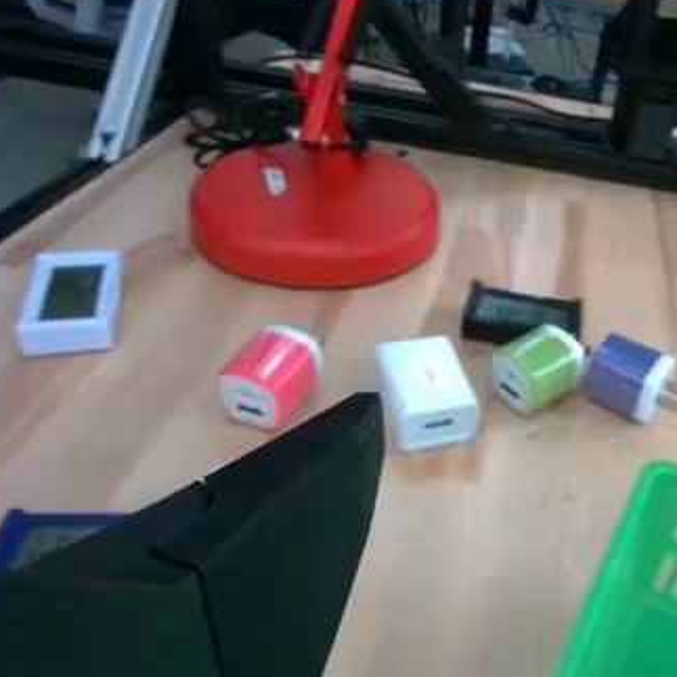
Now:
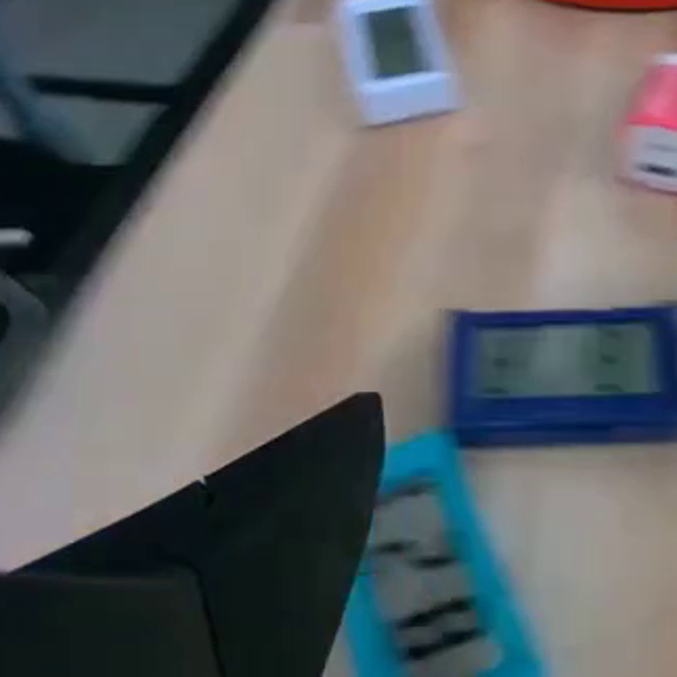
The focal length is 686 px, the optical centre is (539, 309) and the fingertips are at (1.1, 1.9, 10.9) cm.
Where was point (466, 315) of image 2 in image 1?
[24, 516]
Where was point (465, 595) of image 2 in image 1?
out of view
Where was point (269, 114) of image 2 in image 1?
out of view
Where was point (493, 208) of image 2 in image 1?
[105, 429]
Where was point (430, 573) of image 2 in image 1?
out of view
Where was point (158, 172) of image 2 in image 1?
out of view
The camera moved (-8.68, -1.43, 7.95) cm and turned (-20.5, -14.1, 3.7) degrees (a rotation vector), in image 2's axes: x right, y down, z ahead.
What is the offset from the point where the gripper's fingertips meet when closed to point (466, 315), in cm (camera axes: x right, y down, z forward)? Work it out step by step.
Same point in image 1: (24, 516)
Lens distortion: small
With the camera's turn undone = (24, 516) rotated by (20.5, 14.1, -3.7) degrees = (271, 276)
Parallax in x = 271 − 466 = -195 px
Pixels from centre = 271 − 539 = -268 px
Depth = (focal length × move right − pixels from centre × move ahead) / parallax = (686 × (-8.68) − (-268) × 7.95) / (-195) = (-5954.48 − (-2130.6)) / (-195) = -3823.88 / (-195) = 19.6 cm
Right of the camera = (x − centre x) × depth / focal length = (466 − 539) × 19.6 / 686 = -2.1 cm
Down from the camera = (y − centre y) × depth / focal length = (315 − 309) × 19.6 / 686 = 0.2 cm
From the fingertips = (right, down, depth) − fingertips = (-2.1, 0.2, 19.6) − (1.1, 1.9, 10.9) = (-3.2, -1.7, 8.7) cm
If I closed now, would that point be between the fingertips? no
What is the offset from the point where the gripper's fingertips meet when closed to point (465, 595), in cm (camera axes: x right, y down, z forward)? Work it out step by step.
Same point in image 1: out of view, so can't triangulate
Estimated depth ≈ 14.9 cm
Right of the camera = (x − centre x) × depth / focal length = (465 − 539) × 14.9 / 686 = -1.6 cm
Down from the camera = (y − centre y) × depth / focal length = (595 − 309) × 14.9 / 686 = 6.2 cm
From the fingertips = (right, down, depth) − fingertips = (-1.6, 6.2, 14.9) − (1.1, 1.9, 10.9) = (-2.7, 4.3, 4.0) cm
If I closed now, would that point be between the fingertips? no
